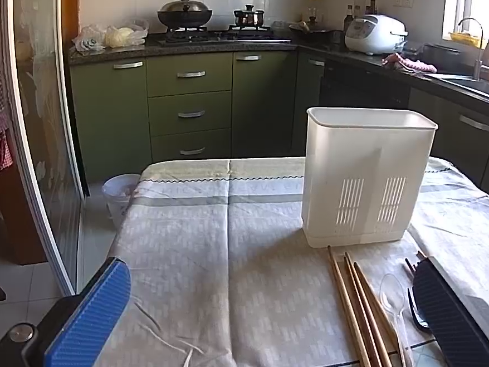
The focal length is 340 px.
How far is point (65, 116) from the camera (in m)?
1.420
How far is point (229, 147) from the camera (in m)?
2.014
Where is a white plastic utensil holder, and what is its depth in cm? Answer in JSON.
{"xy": [365, 177], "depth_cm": 36.3}
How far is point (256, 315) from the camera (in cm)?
30.6
